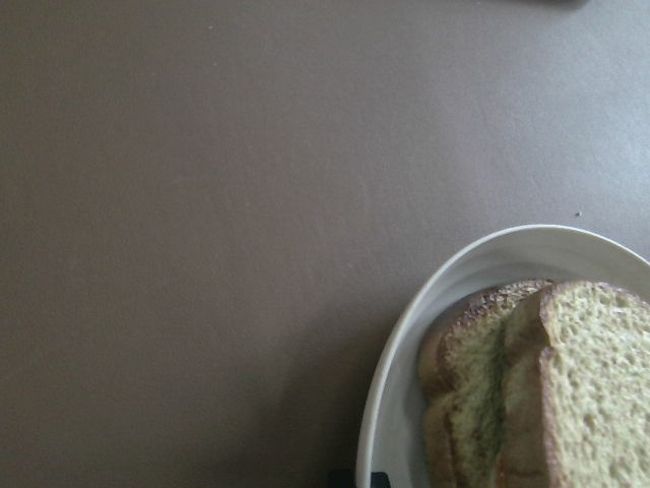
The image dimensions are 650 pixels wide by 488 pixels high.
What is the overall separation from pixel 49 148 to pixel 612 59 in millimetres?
309

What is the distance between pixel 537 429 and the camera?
13.5 cm

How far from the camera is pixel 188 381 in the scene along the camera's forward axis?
0.16 meters

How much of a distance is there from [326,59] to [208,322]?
12.9cm

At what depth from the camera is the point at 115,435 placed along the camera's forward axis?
145 mm

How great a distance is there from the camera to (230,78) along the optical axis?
0.20m

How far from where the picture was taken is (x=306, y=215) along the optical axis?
7.41 inches

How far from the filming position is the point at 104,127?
0.17 m

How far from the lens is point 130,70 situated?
18.2 cm

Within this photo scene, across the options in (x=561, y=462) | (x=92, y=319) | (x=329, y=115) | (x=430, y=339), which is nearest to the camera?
(x=561, y=462)

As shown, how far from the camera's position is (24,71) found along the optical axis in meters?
0.17

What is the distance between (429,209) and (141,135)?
12.1 cm

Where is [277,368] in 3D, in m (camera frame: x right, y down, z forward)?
(-0.017, 0.043, 0.167)

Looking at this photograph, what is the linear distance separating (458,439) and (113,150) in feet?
0.51

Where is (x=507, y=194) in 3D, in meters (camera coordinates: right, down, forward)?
(0.087, -0.025, 0.226)

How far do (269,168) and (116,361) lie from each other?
90 mm

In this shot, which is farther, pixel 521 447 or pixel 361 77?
pixel 361 77

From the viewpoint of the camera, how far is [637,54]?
0.977ft

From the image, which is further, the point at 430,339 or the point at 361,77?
the point at 361,77

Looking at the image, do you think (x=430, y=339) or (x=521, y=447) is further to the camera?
(x=430, y=339)

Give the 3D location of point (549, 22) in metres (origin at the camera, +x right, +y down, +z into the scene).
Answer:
(0.132, -0.132, 0.277)

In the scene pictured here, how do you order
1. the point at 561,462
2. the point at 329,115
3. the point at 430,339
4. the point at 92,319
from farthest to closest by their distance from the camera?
the point at 329,115
the point at 430,339
the point at 92,319
the point at 561,462

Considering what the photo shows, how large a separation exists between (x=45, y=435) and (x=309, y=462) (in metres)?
0.08
